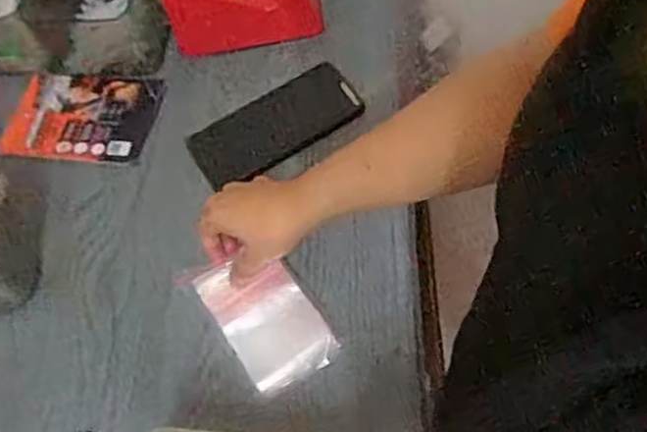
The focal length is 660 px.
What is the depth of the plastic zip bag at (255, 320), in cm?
57.2
